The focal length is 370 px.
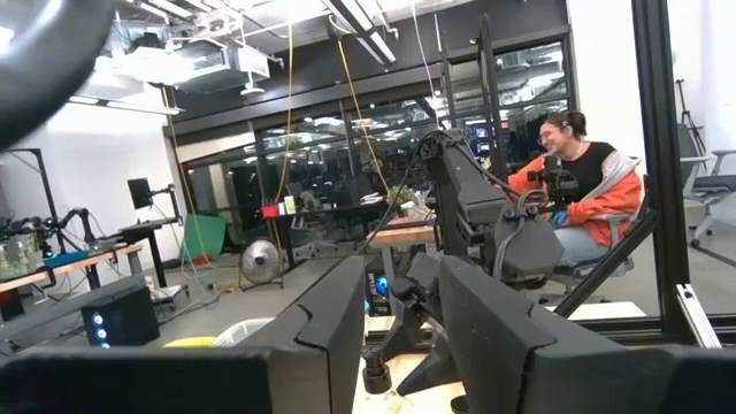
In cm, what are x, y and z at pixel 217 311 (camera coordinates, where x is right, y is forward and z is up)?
(-154.8, 376.6, -102.1)

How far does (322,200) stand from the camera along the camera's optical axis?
4.527 metres

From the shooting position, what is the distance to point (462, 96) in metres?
4.390

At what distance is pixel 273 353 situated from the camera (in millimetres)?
36

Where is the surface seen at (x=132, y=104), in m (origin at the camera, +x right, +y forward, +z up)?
(-3.038, 4.719, 1.361)

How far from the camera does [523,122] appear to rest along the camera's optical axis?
4.371 meters

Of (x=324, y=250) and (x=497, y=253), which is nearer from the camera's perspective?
(x=497, y=253)

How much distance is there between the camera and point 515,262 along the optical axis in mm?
378

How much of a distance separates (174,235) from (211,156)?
120.6 cm

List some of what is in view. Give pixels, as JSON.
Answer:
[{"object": "person", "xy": [581, 190]}]

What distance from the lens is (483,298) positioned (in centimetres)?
7.8

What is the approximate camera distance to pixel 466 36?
14.416 ft

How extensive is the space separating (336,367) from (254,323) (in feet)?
2.175

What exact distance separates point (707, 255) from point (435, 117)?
297.4cm

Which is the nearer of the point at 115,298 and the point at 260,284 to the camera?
the point at 115,298

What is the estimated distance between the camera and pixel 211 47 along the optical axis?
4.405 meters

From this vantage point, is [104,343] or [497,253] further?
[104,343]

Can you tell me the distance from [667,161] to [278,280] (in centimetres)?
413.7
